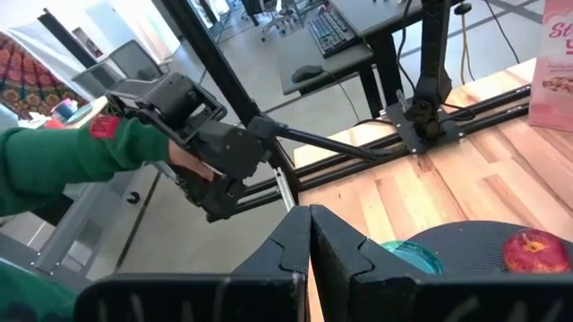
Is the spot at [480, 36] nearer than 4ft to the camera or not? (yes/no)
no
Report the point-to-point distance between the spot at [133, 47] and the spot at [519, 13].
That's roughly 13.6ft.
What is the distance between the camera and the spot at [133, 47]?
The spot at [133, 47] sits about 12.2ft away.
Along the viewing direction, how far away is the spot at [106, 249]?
8.0ft or so.
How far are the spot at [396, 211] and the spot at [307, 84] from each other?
approx 2.0ft
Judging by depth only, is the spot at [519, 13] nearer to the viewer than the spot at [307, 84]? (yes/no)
no
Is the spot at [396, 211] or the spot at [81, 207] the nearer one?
The closer one is the spot at [396, 211].
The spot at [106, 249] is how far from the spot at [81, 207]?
Estimated: 3.1ft.
